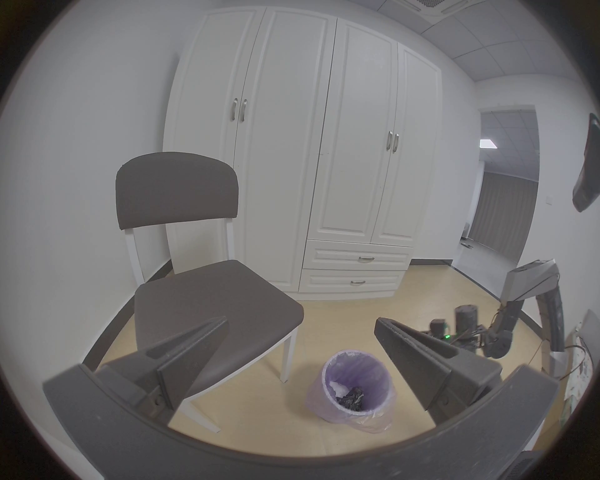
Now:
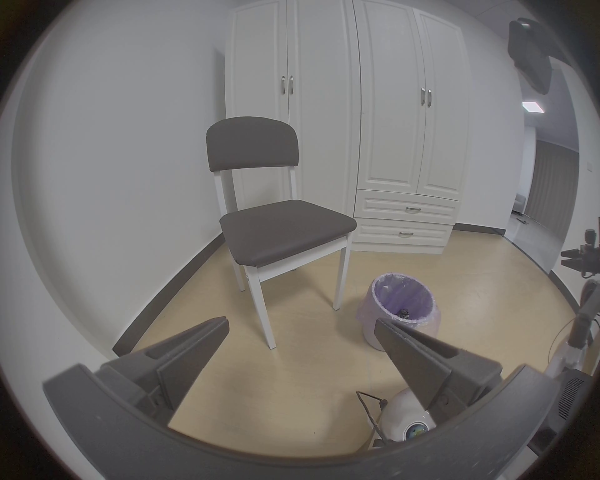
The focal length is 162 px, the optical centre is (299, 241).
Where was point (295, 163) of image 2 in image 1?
[234, 215]
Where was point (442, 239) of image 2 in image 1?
[394, 283]
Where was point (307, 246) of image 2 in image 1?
[239, 365]
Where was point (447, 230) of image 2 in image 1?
[399, 275]
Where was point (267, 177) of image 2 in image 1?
[204, 220]
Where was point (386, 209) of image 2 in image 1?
[337, 260]
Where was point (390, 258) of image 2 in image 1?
[341, 308]
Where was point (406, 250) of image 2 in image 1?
[357, 297]
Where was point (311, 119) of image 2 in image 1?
[260, 155]
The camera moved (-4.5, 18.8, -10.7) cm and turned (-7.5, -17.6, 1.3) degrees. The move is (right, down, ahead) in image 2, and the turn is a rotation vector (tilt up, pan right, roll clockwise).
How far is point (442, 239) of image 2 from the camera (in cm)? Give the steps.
Same point in image 1: (394, 283)
Lens distortion: too large to triangulate
Depth ≈ 97.9 cm
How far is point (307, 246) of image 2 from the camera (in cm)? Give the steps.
Same point in image 1: (239, 365)
Lens distortion: too large to triangulate
Depth ≈ 40.5 cm
